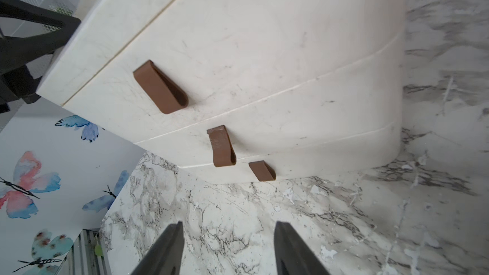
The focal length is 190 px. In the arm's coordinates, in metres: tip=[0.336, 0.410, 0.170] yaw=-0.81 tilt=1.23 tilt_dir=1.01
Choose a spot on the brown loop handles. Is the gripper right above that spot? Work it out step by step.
Brown loop handles: at (222, 147)
Spot straight below the gripper: (313, 266)
Offset right in the picture ≈ -0.021 m
Offset up in the picture ≈ 0.072 m
Picture right, in the arm's axes = (cos(yaw), sin(yaw)) = (cos(-0.81), sin(-0.81)) = (0.689, -0.724)
Picture up, in the arm's axes = (-sin(yaw), cos(yaw)) = (0.724, 0.689)
Move = offset right * picture right + offset up * picture up = -0.021 * (0.689, -0.724) + 0.072 * (0.724, 0.689) = (0.038, 0.065) m
Goal = tip + move = (0.336, 0.410) + (0.038, 0.065) = (0.374, 0.475) m
Distance to move = sqrt(0.038^2 + 0.065^2) = 0.075 m
Lined up (within 0.02 m)? 0.075 >= 0.02, so no
